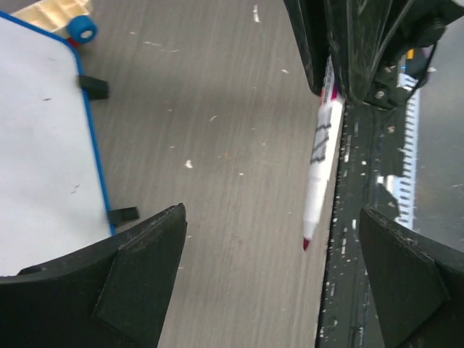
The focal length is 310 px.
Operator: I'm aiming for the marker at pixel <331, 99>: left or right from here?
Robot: right
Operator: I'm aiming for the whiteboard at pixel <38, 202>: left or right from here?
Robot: left
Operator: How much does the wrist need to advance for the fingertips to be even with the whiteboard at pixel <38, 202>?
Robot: around 52 mm
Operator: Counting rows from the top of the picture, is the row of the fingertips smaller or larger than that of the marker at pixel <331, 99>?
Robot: larger
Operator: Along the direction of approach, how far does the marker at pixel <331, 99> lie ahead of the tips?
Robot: around 31 mm
